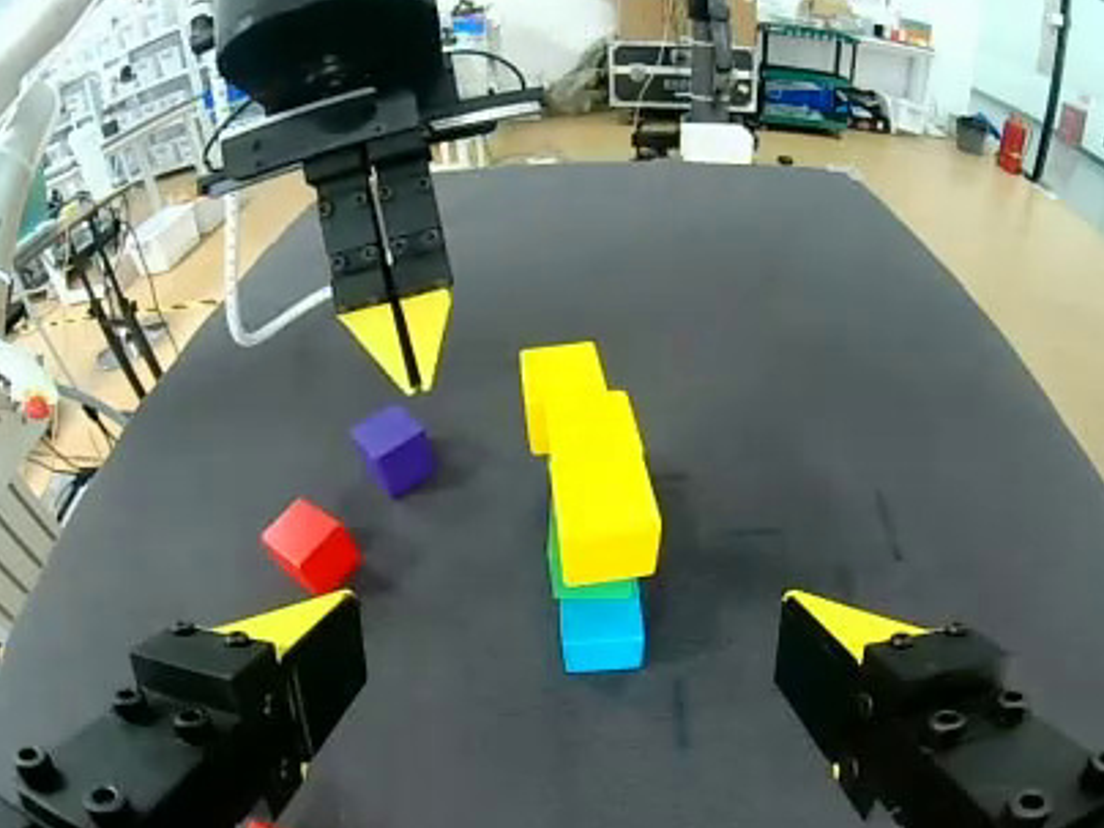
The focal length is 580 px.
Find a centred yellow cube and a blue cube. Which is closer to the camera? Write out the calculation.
Centred yellow cube: at (602, 498), depth: about 17.1 cm
Blue cube: at (602, 629), depth: about 20.1 cm
Depths: 17.1 < 20.1
Answer: centred yellow cube
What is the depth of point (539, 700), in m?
0.205
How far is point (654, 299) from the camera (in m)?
0.421
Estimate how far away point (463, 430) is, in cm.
32.3
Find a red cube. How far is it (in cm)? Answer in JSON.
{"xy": [310, 542], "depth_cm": 22.9}
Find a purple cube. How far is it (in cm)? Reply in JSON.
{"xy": [394, 444], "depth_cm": 27.4}
